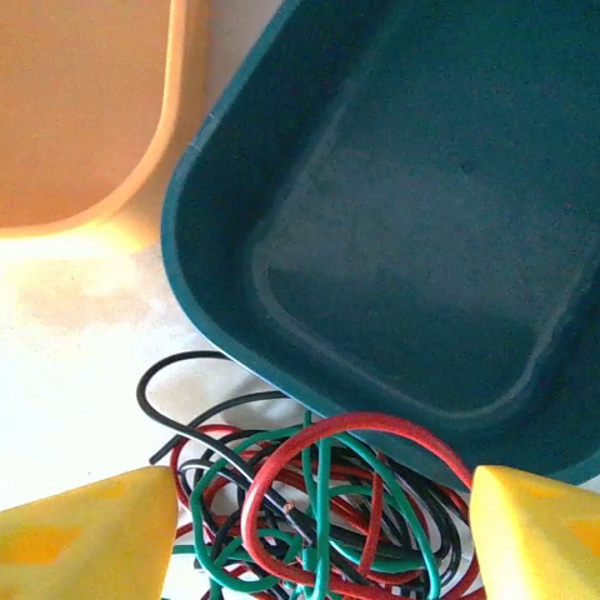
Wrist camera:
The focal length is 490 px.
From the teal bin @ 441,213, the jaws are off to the left as seen in the photo.
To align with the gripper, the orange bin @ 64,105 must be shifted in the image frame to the right.
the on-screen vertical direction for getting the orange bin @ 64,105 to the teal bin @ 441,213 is down
